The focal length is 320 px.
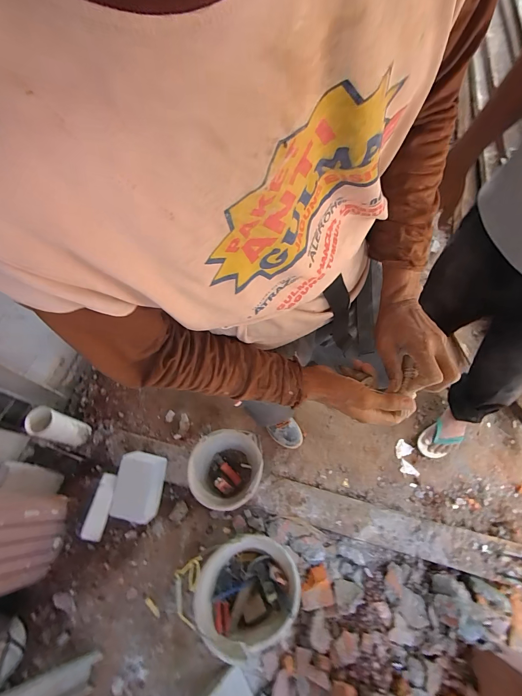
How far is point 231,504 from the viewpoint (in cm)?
100.5

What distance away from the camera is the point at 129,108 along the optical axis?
145 mm

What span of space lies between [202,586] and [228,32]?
113.4 centimetres

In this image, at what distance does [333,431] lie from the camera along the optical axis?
126.5 centimetres

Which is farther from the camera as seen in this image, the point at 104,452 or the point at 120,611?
the point at 104,452

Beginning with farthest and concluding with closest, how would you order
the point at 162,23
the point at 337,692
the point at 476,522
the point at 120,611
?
the point at 476,522
the point at 120,611
the point at 337,692
the point at 162,23

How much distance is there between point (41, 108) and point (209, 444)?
1050 mm

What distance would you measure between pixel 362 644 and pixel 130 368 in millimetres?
1126

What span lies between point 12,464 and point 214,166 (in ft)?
4.537

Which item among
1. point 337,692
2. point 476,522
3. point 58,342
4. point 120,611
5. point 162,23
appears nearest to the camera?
point 162,23

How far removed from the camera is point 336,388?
40.3cm

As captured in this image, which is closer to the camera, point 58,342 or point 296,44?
point 296,44

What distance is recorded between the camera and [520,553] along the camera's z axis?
3.382 ft

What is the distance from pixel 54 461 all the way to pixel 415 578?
1391mm

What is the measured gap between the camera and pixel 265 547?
956 millimetres

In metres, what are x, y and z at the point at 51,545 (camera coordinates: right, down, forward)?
(-0.678, 0.640, 1.028)

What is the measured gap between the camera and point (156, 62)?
0.136 meters

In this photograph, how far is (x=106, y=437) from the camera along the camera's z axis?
1253 mm

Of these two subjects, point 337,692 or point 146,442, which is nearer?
point 337,692

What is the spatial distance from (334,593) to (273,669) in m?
0.269

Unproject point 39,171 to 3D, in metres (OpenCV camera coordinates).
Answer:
(-0.103, -0.082, 0.148)

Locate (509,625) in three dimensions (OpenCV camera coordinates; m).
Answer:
(0.741, 0.829, 0.947)

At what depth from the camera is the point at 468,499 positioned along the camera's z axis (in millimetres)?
1175
